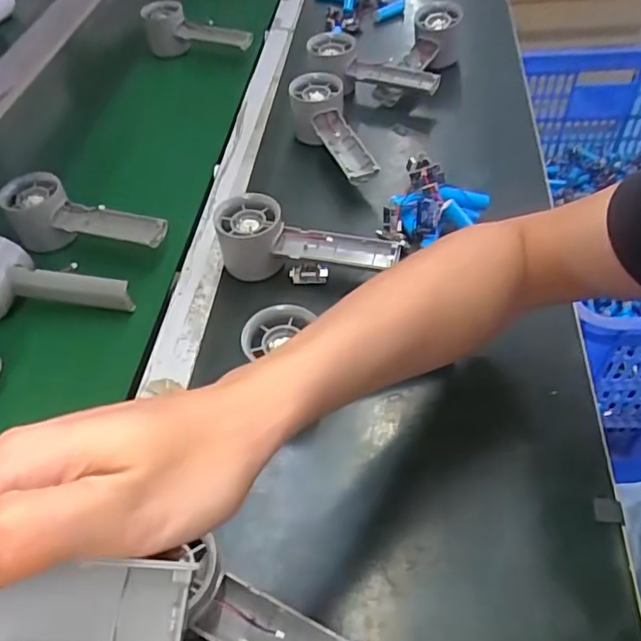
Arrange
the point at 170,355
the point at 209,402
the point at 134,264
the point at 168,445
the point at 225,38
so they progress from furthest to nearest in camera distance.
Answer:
the point at 225,38 → the point at 134,264 → the point at 170,355 → the point at 209,402 → the point at 168,445

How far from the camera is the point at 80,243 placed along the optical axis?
564mm

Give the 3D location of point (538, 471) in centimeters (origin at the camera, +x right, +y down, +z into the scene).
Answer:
(14.5, 10.0, 39.2)

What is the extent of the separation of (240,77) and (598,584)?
0.781m

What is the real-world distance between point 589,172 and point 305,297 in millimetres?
736

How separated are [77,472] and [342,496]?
24.4 centimetres

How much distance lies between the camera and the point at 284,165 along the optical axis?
2.206 feet

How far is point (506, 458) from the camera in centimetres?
39.9

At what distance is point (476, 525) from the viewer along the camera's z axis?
372 millimetres

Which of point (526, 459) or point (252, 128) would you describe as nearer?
point (526, 459)

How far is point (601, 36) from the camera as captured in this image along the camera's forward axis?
1587 millimetres

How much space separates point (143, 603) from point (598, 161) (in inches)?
42.65

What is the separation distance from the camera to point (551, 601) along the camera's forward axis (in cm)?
34.4

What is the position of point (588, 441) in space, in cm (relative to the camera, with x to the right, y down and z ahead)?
(18.7, 8.4, 41.0)

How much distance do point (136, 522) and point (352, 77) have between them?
615mm

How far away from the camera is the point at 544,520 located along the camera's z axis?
1.215 ft

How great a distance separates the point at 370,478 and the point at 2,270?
1.168 feet

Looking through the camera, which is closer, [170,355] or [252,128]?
[170,355]

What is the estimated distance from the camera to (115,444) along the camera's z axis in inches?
7.00

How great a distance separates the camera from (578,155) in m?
1.038

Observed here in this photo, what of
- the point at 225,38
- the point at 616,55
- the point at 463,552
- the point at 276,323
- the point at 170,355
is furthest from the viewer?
the point at 616,55

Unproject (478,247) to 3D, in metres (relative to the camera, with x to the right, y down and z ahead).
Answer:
(0.092, -0.043, 0.343)

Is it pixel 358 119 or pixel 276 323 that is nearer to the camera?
pixel 276 323
